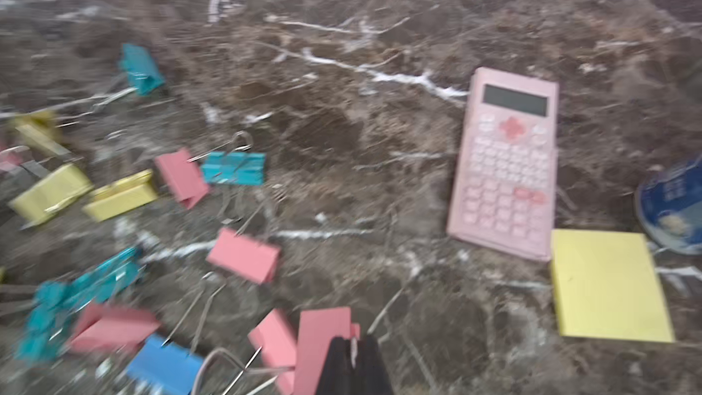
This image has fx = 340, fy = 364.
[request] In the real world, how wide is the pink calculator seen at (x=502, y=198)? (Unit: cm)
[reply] Just about 8.2cm.
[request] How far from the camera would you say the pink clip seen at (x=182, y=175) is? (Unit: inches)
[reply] The depth is 11.9in.
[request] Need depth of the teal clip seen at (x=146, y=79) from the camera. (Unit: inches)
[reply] Around 13.7in.
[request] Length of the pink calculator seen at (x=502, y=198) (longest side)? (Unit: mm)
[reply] Around 163mm long.
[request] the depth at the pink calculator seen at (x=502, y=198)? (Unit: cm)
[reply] Roughly 28.3cm from the viewpoint.
